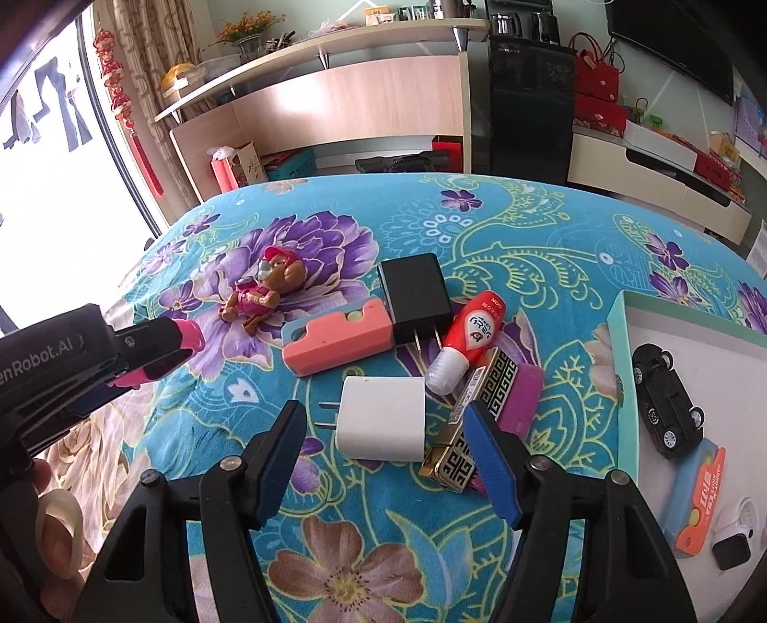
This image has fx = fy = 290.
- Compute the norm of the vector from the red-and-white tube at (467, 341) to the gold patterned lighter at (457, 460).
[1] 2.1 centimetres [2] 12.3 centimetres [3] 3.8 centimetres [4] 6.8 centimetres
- [4] 6.8 centimetres
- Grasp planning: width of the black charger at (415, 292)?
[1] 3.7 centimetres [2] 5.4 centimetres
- [1] 3.7 centimetres
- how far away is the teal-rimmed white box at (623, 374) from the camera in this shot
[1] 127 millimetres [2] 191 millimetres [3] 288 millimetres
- [1] 127 millimetres
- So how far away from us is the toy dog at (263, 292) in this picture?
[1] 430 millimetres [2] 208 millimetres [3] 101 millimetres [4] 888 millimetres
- [2] 208 millimetres
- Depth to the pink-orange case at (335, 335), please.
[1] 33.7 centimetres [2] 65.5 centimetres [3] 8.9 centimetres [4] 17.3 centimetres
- [4] 17.3 centimetres
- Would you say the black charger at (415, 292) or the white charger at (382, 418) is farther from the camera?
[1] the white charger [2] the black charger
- [2] the black charger
